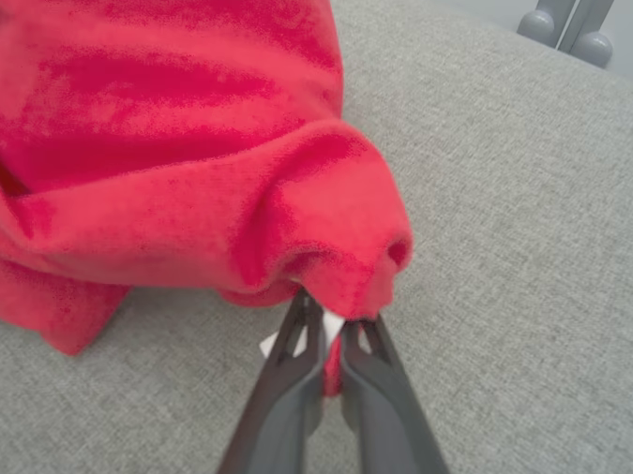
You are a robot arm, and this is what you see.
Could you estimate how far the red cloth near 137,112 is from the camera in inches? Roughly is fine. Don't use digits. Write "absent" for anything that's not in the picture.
four inches
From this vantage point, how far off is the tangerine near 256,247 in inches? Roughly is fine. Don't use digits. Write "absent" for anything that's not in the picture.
absent
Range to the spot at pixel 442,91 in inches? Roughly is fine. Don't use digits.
nine inches
